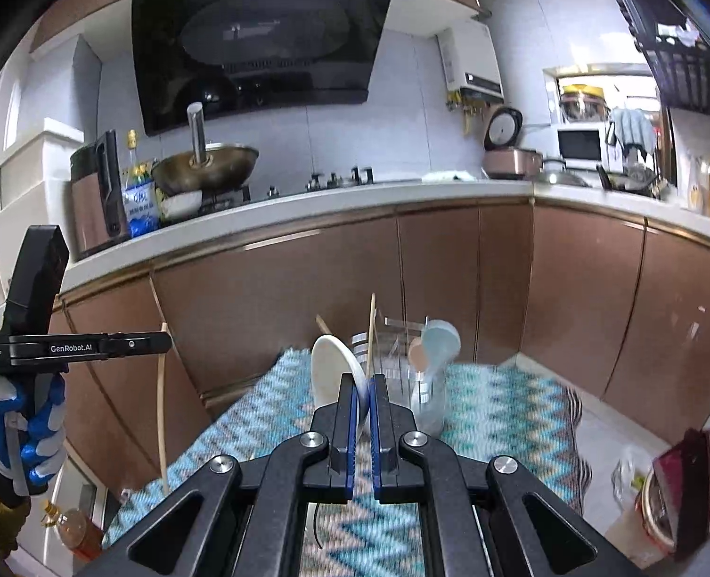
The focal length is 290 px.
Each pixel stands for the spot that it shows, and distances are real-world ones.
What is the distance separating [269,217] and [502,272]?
30.16 inches

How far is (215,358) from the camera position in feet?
1.93

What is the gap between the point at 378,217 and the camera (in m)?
0.66

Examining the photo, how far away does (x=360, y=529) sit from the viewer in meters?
0.25

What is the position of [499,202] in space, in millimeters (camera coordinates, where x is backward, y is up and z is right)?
(-814, 280, 454)

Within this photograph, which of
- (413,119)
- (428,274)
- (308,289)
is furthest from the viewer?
(413,119)

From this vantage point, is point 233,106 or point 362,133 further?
point 362,133

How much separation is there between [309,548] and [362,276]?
0.57 meters

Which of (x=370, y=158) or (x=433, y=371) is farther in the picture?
(x=370, y=158)

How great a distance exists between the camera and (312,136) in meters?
1.06

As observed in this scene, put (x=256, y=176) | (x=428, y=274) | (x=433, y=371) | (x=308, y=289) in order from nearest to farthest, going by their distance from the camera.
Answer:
(x=433, y=371)
(x=308, y=289)
(x=428, y=274)
(x=256, y=176)

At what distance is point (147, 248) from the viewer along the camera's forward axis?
0.46m

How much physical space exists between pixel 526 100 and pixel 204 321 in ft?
5.92

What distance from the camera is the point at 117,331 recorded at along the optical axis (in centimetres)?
46.8

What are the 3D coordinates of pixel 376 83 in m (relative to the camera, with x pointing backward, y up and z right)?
(-1.093, 0.949, 0.091)

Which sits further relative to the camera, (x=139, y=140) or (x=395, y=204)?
(x=139, y=140)

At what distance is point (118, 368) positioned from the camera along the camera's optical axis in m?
0.48

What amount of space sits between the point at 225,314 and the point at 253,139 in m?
0.76

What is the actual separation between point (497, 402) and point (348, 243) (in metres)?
0.45

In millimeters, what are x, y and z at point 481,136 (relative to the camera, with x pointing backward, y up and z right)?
(-1343, 855, 691)

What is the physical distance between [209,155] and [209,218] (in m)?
0.21

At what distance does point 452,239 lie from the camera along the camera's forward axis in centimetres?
77.2

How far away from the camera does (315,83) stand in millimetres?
907
